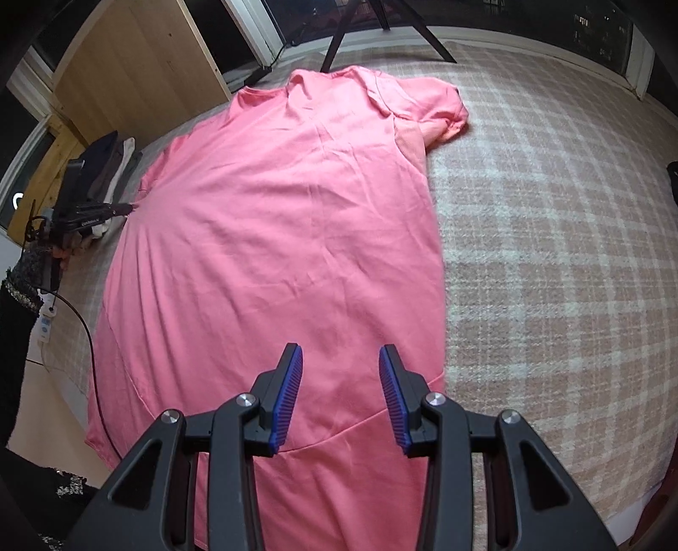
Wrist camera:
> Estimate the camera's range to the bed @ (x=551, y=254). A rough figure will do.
Approximately 147 mm.
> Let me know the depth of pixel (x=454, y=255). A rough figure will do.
Approximately 169 mm.
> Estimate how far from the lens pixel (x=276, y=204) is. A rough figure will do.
Approximately 215 mm.
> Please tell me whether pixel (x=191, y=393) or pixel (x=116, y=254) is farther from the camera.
Pixel (x=116, y=254).
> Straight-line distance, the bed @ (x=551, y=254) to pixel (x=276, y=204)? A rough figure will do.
Approximately 229 mm.
